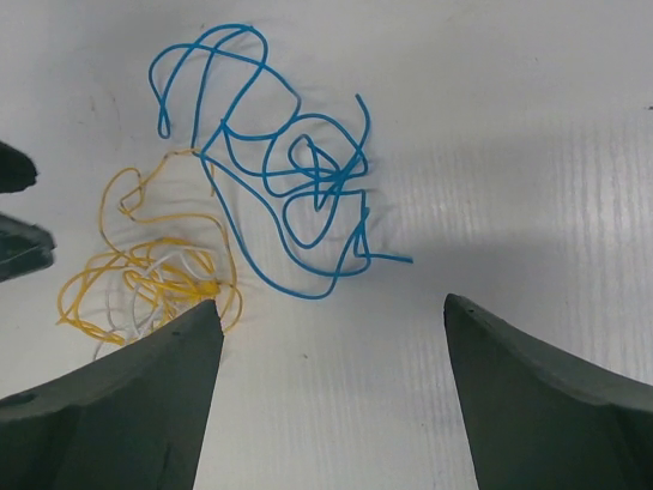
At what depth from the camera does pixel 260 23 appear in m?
0.251

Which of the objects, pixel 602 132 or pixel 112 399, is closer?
pixel 112 399

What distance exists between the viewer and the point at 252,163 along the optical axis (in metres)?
0.255

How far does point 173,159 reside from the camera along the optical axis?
27.3cm

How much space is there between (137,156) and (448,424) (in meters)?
0.231

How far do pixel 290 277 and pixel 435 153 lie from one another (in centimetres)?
9.8

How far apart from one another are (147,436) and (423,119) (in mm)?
184

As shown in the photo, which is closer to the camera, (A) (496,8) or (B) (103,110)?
(A) (496,8)

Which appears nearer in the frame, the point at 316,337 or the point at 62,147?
the point at 316,337

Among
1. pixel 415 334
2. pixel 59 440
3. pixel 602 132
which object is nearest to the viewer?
pixel 59 440

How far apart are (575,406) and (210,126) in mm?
240

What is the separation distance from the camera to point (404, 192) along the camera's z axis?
0.227 m

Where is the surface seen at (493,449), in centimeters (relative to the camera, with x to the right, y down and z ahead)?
(3.8, 4.7, 10.4)

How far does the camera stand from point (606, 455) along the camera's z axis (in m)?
0.059

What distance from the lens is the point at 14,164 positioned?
0.180 m

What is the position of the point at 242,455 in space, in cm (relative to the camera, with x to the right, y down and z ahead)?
(-4.7, 12.0, 26.1)

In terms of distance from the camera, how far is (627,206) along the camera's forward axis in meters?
0.194

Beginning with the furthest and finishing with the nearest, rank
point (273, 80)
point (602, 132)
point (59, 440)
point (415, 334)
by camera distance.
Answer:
point (273, 80)
point (415, 334)
point (602, 132)
point (59, 440)

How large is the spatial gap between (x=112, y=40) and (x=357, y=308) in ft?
0.724

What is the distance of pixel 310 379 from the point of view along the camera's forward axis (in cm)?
24.6

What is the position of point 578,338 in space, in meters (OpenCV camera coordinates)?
(0.111, 0.041, 0.201)

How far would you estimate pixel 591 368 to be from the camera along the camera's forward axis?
0.279 ft

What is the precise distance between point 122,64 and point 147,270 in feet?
0.414
